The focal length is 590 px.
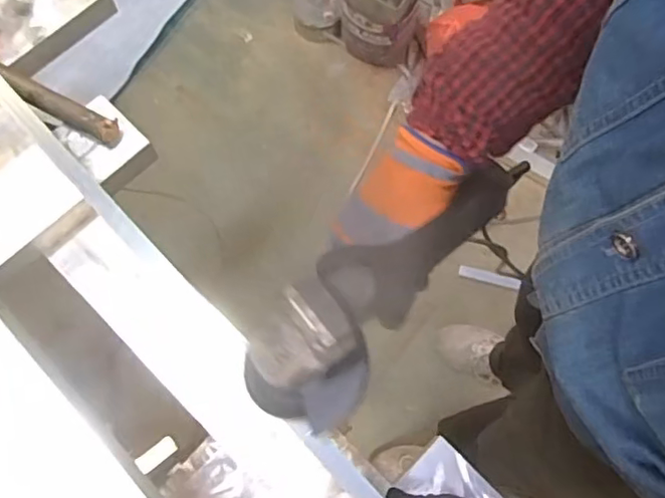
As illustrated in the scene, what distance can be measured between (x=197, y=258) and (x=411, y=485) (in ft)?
3.204

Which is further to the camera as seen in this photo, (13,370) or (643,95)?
(13,370)

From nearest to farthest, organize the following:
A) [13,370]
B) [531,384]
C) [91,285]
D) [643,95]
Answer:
[643,95] < [13,370] < [91,285] < [531,384]

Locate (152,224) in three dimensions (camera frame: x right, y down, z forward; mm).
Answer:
(-457, -62, 1483)

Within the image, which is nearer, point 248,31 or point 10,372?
point 10,372

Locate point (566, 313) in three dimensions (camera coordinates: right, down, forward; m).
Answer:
(0.141, 0.039, 0.354)

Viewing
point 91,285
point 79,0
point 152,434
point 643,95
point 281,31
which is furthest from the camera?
point 281,31

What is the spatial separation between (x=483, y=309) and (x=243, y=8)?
1.106 m

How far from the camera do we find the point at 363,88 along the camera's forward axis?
1.616m

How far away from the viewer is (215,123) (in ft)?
5.342

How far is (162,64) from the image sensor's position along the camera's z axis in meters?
1.647

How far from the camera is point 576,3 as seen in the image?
398 millimetres

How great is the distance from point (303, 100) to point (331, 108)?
84 millimetres

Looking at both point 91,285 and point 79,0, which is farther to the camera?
point 79,0

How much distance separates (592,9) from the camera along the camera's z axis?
0.399 m

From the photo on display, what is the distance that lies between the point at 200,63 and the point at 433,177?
1.384 meters

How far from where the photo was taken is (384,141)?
154.6 centimetres

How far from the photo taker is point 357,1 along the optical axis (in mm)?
1462

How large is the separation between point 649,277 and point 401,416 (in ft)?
3.695

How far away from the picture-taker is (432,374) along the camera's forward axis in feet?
4.507

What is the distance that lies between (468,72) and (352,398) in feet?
0.948

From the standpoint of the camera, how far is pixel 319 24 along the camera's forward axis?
5.324 ft

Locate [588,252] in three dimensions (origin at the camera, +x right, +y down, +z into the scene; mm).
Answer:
(145, 2, 332)
